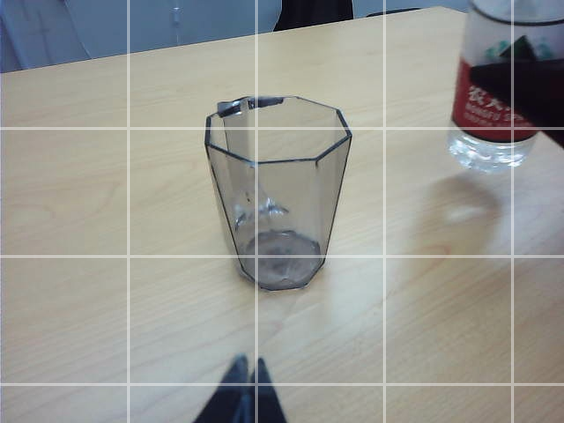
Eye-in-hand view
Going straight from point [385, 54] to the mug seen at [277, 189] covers 20.3in.
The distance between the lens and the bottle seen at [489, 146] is 11.7in.
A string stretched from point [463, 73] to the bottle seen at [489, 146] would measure 2.2in.
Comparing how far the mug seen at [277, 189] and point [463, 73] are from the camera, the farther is point [463, 73].
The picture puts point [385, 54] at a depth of 24.9in.
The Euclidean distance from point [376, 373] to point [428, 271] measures 3.4in.
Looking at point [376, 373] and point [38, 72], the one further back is point [38, 72].
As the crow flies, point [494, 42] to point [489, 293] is 6.3in.
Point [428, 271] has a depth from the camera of 10.7in.
